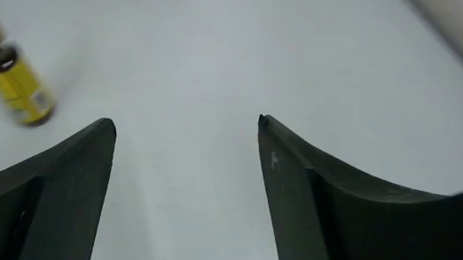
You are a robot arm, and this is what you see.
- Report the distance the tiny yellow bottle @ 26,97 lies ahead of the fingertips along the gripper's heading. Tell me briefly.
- Looks like 13.2cm.
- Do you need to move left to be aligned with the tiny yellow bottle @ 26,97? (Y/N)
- Y
